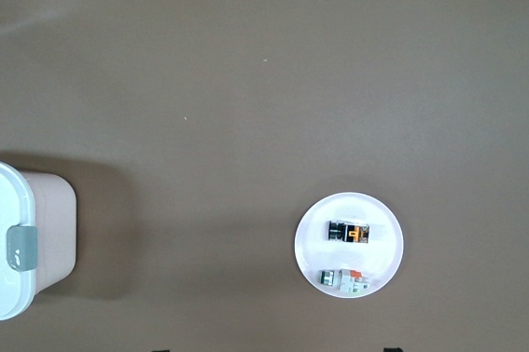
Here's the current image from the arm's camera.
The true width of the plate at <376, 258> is 0.19 m.
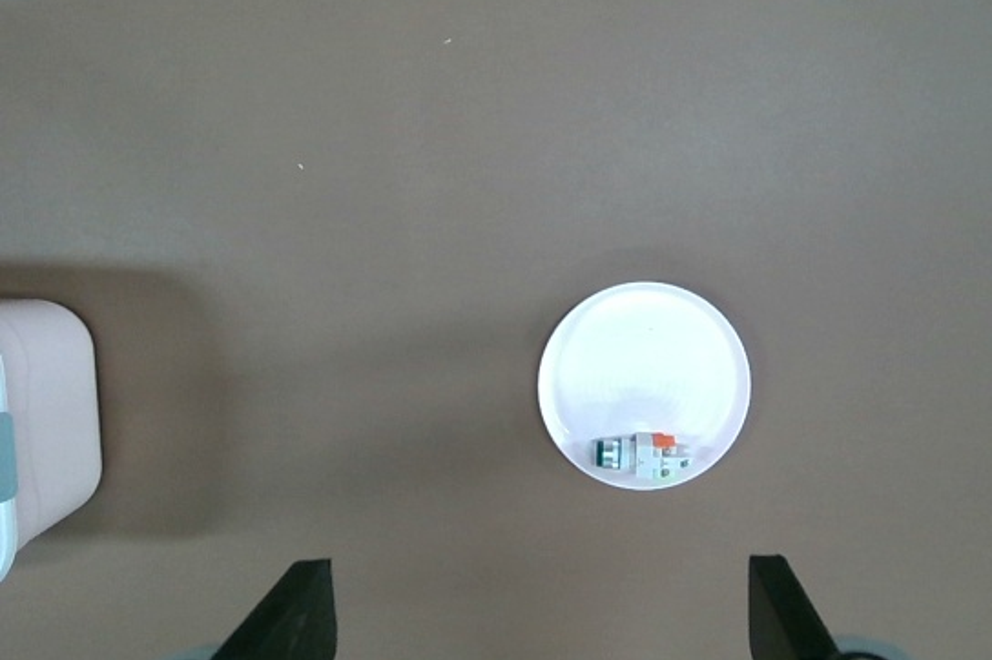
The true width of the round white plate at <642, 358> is 0.19 m.
